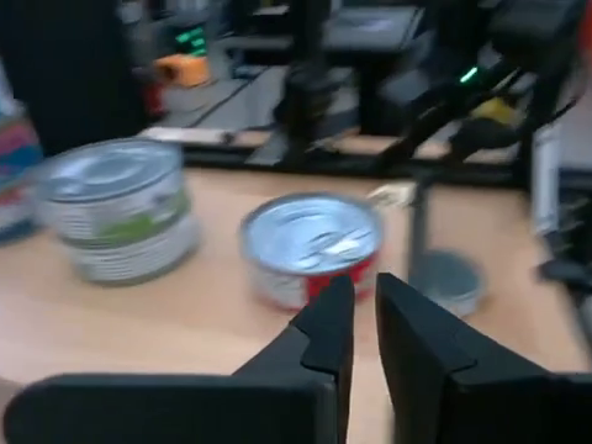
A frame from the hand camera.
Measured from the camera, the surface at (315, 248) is 23.5 cm away.
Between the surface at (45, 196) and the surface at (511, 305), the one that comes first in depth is the surface at (45, 196).
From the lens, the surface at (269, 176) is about 71.8 cm away.
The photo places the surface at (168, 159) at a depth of 26.7 cm.
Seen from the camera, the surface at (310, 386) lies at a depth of 3.8 cm.
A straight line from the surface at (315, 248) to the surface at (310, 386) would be 19.7 cm long.
